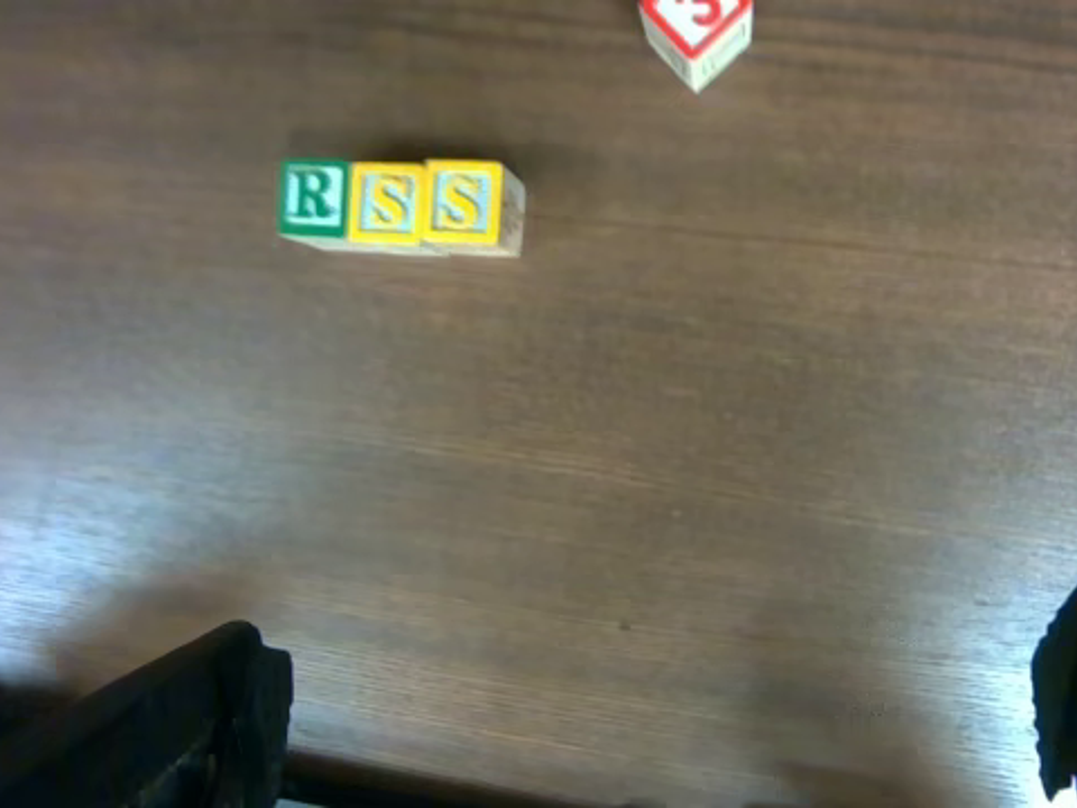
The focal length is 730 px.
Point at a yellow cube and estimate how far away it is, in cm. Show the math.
Pixel: (479, 191)
Edge pixels: (473, 253), (476, 161)
Apparent span = √((476 − 473)² + (253 − 161)²) = 92 px
True span ≈ 3.4 cm
Distance from the camera = focal length × true span ÷ apparent span = 730 × 3.4 ÷ 92 = 27.0 cm
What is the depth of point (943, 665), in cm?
28.5
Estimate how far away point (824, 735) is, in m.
0.293
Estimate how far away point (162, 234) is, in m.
0.328
